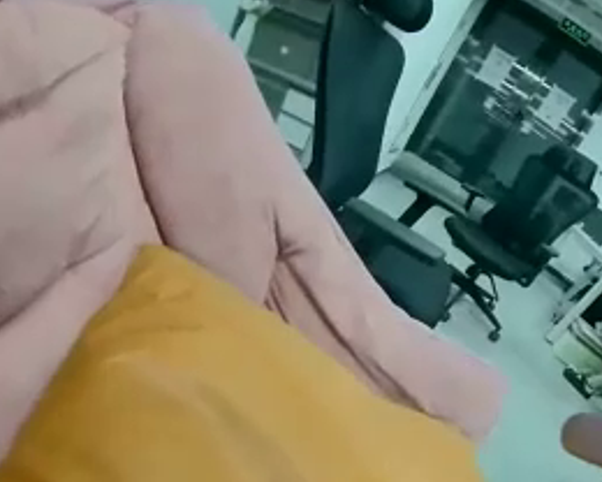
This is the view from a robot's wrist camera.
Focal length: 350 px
<question>closest to cam between the spot at <596, 256> and the spot at <413, 269>?</question>
<answer>the spot at <413, 269></answer>
<question>Check whether the pillow @ <193, 439> lies at a greater depth than the spot at <165, 369>. Answer yes or no.</question>
<answer>no</answer>
<question>Pick the farther one: the spot at <320, 214> or the spot at <156, 137>.</question>
<answer>the spot at <320, 214></answer>
<question>Say which is more distant from the camera: the spot at <424, 135> or the spot at <508, 436>.</question>
<answer>the spot at <424, 135></answer>
